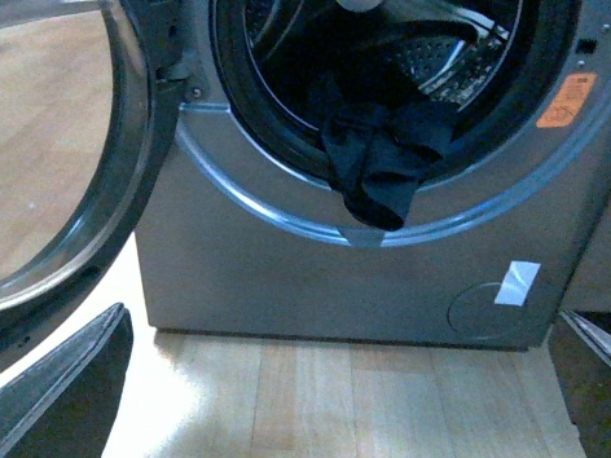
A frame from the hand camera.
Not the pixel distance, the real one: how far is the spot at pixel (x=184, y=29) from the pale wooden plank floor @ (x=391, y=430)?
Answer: around 57 cm
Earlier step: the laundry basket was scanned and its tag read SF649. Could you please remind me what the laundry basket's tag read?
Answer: SF649
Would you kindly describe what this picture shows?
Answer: A grey front-loading machine stands on a light wooden floor with its round door open to the left and a dark cloth draped over the rim of the drum, while dark gripper parts show at the lower corners.
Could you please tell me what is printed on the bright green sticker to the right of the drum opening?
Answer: The sticker to the right of the drum opening is orange rather than green, and its print isn't clear enough to read.
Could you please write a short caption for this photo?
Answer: A dark cloth hangs out of an open front-loading washing machine.
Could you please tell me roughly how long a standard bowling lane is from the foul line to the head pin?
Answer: About 18 metres (60 feet)
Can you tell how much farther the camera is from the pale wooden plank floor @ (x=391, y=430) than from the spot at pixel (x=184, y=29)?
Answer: around 18 cm
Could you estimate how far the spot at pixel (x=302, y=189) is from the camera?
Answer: around 67 cm
